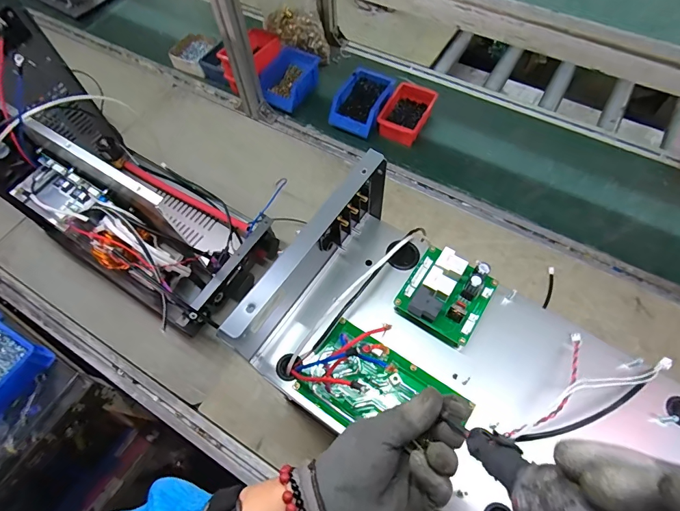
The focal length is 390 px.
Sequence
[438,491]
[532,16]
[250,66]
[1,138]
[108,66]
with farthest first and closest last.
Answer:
[108,66] > [250,66] > [1,138] > [532,16] > [438,491]

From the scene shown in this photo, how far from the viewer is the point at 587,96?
1628 millimetres

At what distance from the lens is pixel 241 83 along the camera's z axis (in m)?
0.90

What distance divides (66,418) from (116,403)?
0.306ft

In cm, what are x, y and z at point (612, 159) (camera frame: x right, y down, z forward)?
(60.1, -21.0, 86.2)

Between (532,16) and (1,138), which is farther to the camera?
(1,138)

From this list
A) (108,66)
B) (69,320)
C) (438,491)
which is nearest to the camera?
(438,491)

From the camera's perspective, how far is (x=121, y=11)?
1.23 meters

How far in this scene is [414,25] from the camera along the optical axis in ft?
3.71

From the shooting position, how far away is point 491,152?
2.940ft

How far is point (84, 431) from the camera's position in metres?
0.92

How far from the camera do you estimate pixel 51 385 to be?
26.89 inches

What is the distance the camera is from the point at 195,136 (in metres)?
0.92

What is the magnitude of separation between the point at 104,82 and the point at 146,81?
10.8 centimetres

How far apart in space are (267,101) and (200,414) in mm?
712

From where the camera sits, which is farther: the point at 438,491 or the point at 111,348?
the point at 111,348

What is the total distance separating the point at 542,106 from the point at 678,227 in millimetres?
416

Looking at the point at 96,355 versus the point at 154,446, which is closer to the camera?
the point at 96,355

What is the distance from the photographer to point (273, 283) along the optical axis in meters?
0.35

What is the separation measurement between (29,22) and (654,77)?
93.7cm

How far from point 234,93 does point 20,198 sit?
1.761ft

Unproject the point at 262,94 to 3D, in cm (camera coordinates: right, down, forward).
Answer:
(-18.8, -38.9, 94.5)

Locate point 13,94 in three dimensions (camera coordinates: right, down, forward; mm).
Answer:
(-498, -245, 597)
